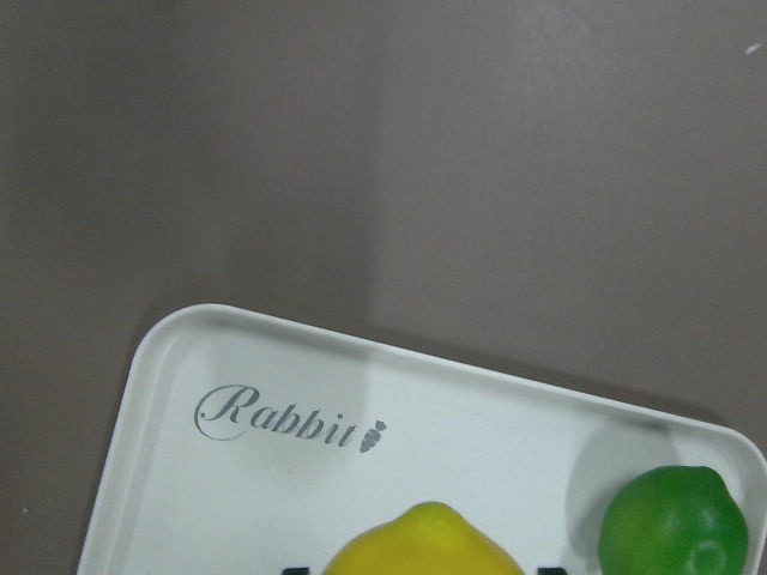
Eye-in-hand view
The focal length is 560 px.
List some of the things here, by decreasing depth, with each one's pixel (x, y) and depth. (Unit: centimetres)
- white plastic tray: [245, 442]; 25.8 cm
- green lime: [669, 520]; 23.0 cm

